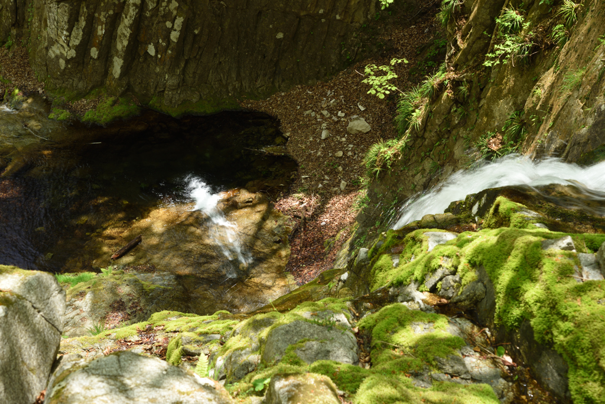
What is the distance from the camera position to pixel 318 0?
40.3ft

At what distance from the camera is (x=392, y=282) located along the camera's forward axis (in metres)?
3.86

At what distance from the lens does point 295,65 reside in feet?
44.5

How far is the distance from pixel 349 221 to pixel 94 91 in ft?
39.9

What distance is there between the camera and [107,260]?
8.64m

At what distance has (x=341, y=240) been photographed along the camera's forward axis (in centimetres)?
848

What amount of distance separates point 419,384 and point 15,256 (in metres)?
10.1

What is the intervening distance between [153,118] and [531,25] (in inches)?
504

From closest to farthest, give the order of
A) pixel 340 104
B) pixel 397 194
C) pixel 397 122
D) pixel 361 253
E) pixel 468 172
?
pixel 361 253 → pixel 468 172 → pixel 397 194 → pixel 397 122 → pixel 340 104

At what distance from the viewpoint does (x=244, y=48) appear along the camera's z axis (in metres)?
13.5

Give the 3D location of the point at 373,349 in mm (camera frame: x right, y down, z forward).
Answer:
(626, 1312, 3041)

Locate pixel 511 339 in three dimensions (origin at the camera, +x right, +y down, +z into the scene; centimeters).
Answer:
(165, 109, 270)

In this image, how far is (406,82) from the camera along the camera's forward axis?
36.5ft

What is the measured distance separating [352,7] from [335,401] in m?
13.5

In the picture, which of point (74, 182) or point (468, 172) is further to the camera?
point (74, 182)

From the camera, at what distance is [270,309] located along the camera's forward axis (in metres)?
5.53

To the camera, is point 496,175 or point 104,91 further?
point 104,91

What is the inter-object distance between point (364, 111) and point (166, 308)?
8.31 meters

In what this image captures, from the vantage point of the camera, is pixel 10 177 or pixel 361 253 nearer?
pixel 361 253

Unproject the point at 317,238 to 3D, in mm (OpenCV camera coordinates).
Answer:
(401, 966, 9125)

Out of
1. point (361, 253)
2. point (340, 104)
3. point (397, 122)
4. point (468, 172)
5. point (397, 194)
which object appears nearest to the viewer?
point (361, 253)

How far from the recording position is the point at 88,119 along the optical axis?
1378 centimetres

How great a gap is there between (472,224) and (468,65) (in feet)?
13.1
